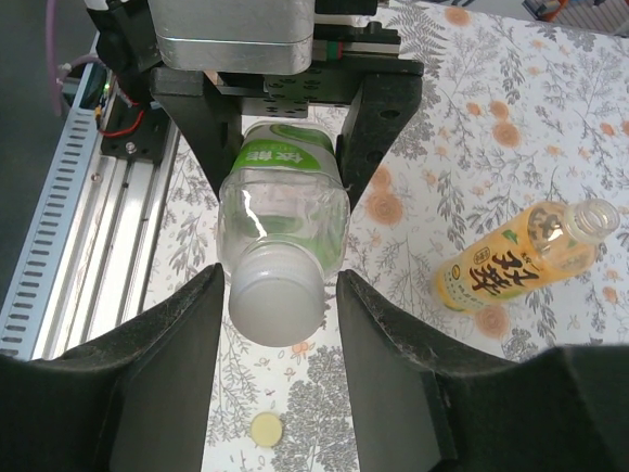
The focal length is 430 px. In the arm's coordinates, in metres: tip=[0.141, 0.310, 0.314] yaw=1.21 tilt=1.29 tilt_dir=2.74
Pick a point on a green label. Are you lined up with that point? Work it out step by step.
Green label: at (278, 155)
Spot straight below the gripper: (279, 277)
Error right in the picture ~ 0.002 m
Error up in the picture ~ 0.063 m
Picture right, in the arm's axes = (cos(yaw), sin(yaw)) = (cos(1.21), sin(1.21)) = (0.353, 0.936)
Picture up, in the arm's axes = (-sin(yaw), cos(yaw)) = (-0.936, 0.353)
Move = error right * picture right + error up * picture up = 0.002 * (0.353, 0.936) + 0.063 * (-0.936, 0.353) = (-0.058, 0.024) m
Target = tip + move = (0.141, 0.310) + (-0.058, 0.024) = (0.083, 0.334) m
Distance to move = sqrt((-0.058)**2 + 0.024**2) = 0.063 m
Lined up (within 0.02 m)? 0.063 >= 0.02, so no
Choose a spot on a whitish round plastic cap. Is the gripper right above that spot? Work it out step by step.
Whitish round plastic cap: at (274, 313)
Spot straight below the gripper: (279, 277)
Error right in the picture ~ -0.001 m
Error up in the picture ~ -0.013 m
Picture right, in the arm's axes = (cos(yaw), sin(yaw)) = (cos(1.21), sin(1.21)) = (0.353, 0.936)
Picture up, in the arm's axes = (-sin(yaw), cos(yaw)) = (-0.936, 0.353)
Move = error right * picture right + error up * picture up = -0.001 * (0.353, 0.936) + (-0.013) * (-0.936, 0.353) = (0.012, -0.006) m
Target = tip + move = (0.141, 0.310) + (0.012, -0.006) = (0.153, 0.304) m
Distance to move = sqrt(0.012**2 + (-0.006)**2) = 0.013 m
Lined up (within 0.02 m)? 0.013 < 0.02, so yes
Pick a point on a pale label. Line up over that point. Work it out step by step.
Pale label: at (511, 263)
Spot straight below the gripper: (279, 277)
Error right in the picture ~ 0.212 m
Error up in the picture ~ 0.068 m
Picture right, in the arm's axes = (cos(yaw), sin(yaw)) = (cos(1.21), sin(1.21)) = (0.353, 0.936)
Picture up, in the arm's axes = (-sin(yaw), cos(yaw)) = (-0.936, 0.353)
Move = error right * picture right + error up * picture up = 0.212 * (0.353, 0.936) + 0.068 * (-0.936, 0.353) = (0.011, 0.222) m
Target = tip + move = (0.141, 0.310) + (0.011, 0.222) = (0.152, 0.532) m
Distance to move = sqrt(0.011**2 + 0.222**2) = 0.222 m
Lined up already (within 0.02 m)? 0.222 >= 0.02, so no
